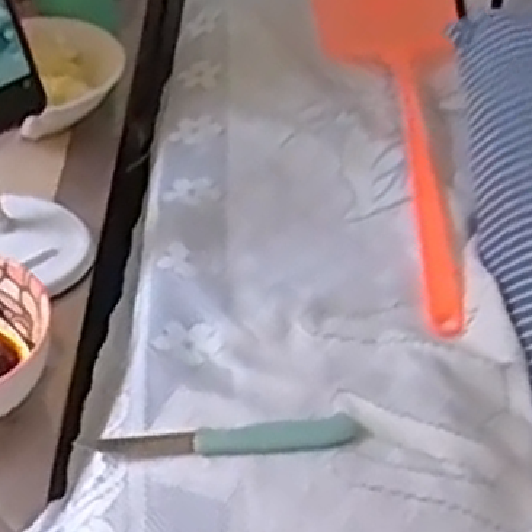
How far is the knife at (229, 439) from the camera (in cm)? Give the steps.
Opposite edges: (96, 450), (358, 422)
Actual size across the line of sight ≈ 13.6 cm
Size in the image = sqrt((358 - 96)^2 + (450 - 422)^2) = 263 px
Focal length ≈ 1020 px
Depth = focal length * actual size / size in the image = 1020 * 13.6 / 263 = 52.7 cm
